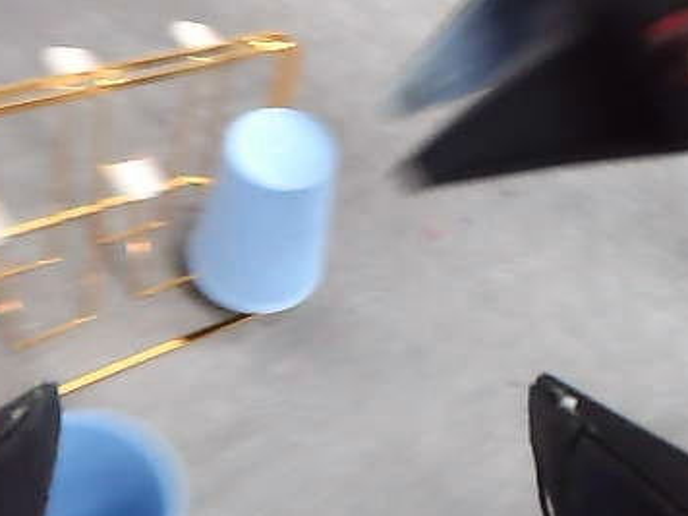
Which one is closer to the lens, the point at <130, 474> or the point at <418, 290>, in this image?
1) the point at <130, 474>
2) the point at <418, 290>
1
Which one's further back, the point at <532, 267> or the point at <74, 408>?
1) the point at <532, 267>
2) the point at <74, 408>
1
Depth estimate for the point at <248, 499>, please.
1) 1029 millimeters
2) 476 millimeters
2
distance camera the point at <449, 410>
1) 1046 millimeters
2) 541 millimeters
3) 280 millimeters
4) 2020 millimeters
2
